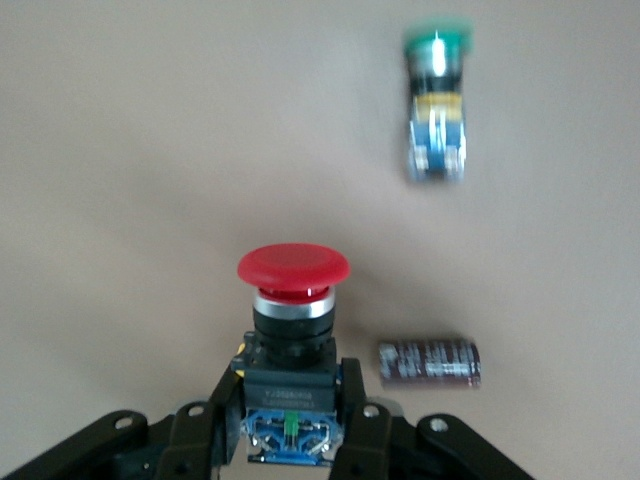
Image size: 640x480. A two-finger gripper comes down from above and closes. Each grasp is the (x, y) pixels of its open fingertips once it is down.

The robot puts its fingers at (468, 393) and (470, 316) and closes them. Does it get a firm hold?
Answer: Yes

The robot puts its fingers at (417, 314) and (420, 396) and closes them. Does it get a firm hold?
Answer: Yes

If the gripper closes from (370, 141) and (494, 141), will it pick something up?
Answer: Yes

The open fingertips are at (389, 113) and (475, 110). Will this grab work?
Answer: Yes

